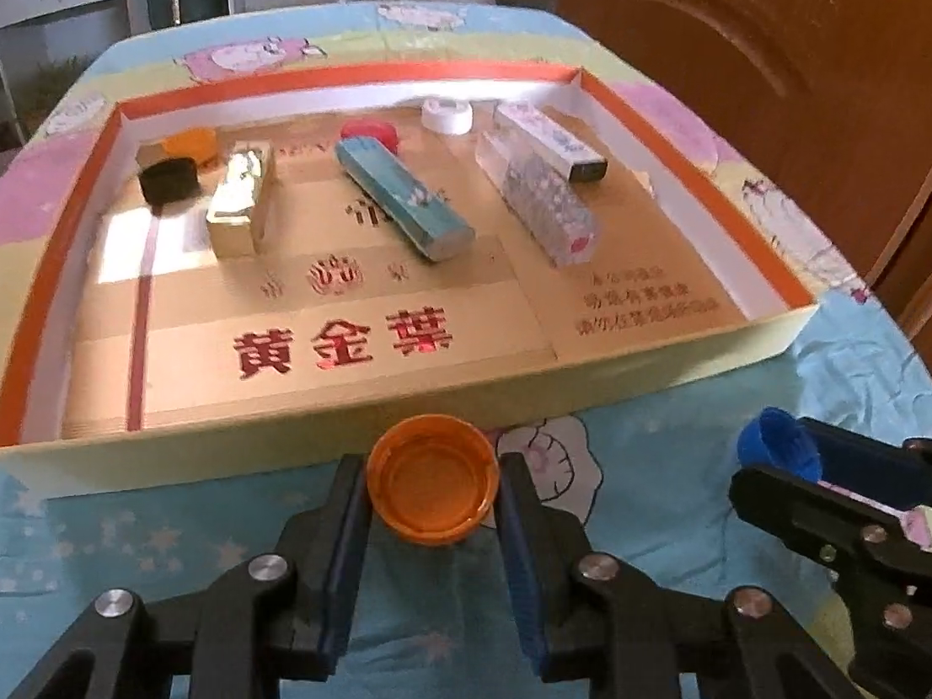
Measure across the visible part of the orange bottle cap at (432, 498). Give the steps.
True size ≈ 3.0 cm
Opposite edges: (432, 414), (432, 546)
Size in the image = 546 - 414 = 132 px
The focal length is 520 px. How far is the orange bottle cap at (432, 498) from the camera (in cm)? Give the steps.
Depth = focal length · true size / size in the image = 520 · 3.0 / 132 = 11.8 cm
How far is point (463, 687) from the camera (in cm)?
11.2
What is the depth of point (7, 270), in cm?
18.8
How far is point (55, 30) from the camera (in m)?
1.24
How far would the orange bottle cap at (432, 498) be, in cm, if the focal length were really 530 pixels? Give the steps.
Depth = focal length · true size / size in the image = 530 · 3.0 / 132 = 12.0 cm
